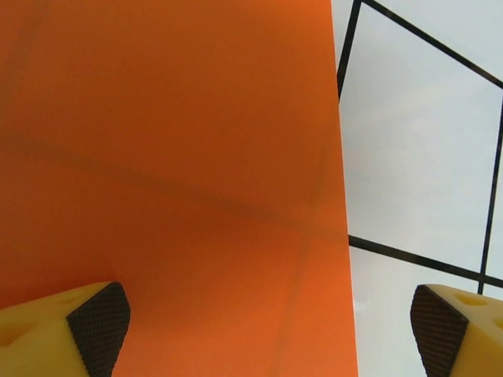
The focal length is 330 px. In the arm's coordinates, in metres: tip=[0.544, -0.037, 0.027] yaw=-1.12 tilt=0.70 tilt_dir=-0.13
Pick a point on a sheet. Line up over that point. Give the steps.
Sheet: at (173, 168)
Where the gripper would land: (246, 286)
Offset right in the image ≈ -0.025 m
Offset up in the image ≈ 0.038 m
Image right, in the arm's axes = (cos(yaw), sin(yaw)) = (cos(-1.12), sin(-1.12)) = (0.436, -0.900)
Image up, in the arm's axes = (-sin(yaw), cos(yaw)) = (0.900, 0.436)
Move = offset right · image right + offset up · image up = -0.025 · (0.436, -0.900) + 0.038 · (0.900, 0.436) = (0.023, 0.039) m
Goal = tip + move = (0.544, -0.037) + (0.023, 0.039) = (0.567, 0.002) m
Length of the move = √(0.023² + 0.039²) = 0.045 m
Lined up to begin with (within 0.02 m)? 0.045 ≥ 0.02, so no
